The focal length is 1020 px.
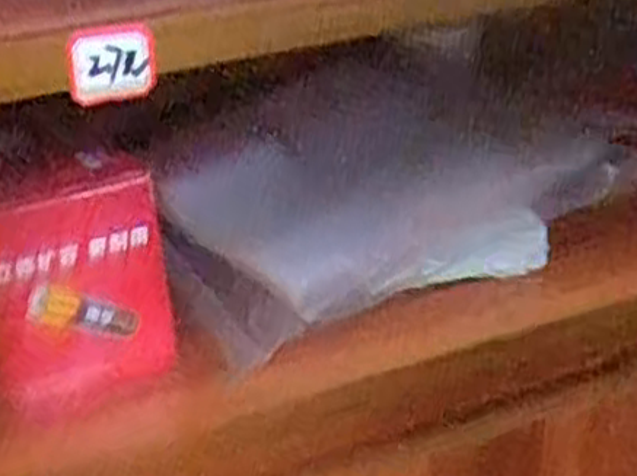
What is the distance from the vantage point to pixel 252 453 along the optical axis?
42.6cm

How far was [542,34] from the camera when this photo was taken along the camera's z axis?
518 mm

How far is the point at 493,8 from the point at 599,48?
3.12 inches

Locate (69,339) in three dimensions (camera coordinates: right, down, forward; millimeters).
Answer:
(-100, 41, 405)

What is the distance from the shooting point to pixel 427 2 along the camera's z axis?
0.492 metres

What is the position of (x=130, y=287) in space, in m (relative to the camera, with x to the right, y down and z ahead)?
(-0.076, 0.020, 0.407)

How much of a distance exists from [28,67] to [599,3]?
0.271 metres

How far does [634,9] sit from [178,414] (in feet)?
0.922

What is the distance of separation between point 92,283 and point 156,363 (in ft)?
0.144

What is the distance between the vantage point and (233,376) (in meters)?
0.429

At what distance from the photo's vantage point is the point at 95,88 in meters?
0.333

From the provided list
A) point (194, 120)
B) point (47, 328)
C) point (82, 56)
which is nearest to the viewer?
point (82, 56)

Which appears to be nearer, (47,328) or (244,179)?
(47,328)

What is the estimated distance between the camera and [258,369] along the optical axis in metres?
0.429

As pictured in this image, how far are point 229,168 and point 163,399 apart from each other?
0.634ft

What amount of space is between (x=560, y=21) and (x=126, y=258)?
24.2cm

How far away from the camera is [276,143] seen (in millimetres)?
558

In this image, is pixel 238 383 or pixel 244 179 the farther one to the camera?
pixel 244 179

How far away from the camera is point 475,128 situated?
511 millimetres

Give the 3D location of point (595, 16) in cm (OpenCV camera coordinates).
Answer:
(13.0, -10.4, 48.9)

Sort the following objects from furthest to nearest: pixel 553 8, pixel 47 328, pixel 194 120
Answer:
1. pixel 194 120
2. pixel 553 8
3. pixel 47 328

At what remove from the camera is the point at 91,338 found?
408mm

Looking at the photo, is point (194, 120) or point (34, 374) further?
point (194, 120)
